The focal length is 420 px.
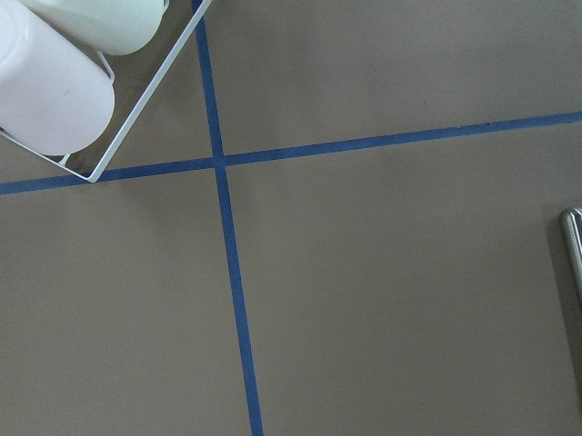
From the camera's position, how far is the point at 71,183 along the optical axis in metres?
0.373

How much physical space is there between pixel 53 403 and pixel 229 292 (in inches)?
6.79

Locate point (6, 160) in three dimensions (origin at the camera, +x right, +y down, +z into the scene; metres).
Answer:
(-0.250, -0.053, 0.370)

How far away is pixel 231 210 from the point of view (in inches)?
15.15

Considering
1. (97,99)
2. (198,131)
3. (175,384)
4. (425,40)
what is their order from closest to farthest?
(97,99)
(175,384)
(198,131)
(425,40)

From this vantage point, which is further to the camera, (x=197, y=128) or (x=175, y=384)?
(x=197, y=128)

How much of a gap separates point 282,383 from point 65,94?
0.925ft

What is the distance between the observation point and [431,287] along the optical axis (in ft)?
1.298

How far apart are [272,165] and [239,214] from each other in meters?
0.055

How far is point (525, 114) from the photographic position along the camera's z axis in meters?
0.422

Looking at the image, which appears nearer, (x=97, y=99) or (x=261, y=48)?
(x=97, y=99)

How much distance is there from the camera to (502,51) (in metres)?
0.427

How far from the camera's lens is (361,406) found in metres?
0.379

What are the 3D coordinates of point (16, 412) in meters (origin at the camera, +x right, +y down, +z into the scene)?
(-0.229, 0.161, 0.350)

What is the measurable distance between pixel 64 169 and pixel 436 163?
0.343 metres

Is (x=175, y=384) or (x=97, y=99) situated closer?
(x=97, y=99)

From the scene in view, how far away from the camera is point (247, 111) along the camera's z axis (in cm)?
39.5

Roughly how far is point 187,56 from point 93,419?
0.331 m

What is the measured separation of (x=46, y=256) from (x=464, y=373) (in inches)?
15.27

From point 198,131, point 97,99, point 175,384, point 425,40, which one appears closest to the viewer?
point 97,99

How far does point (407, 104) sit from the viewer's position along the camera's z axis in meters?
0.411

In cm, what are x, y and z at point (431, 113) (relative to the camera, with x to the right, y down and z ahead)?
(13.7, -10.5, 41.3)

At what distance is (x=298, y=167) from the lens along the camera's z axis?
1.295 ft
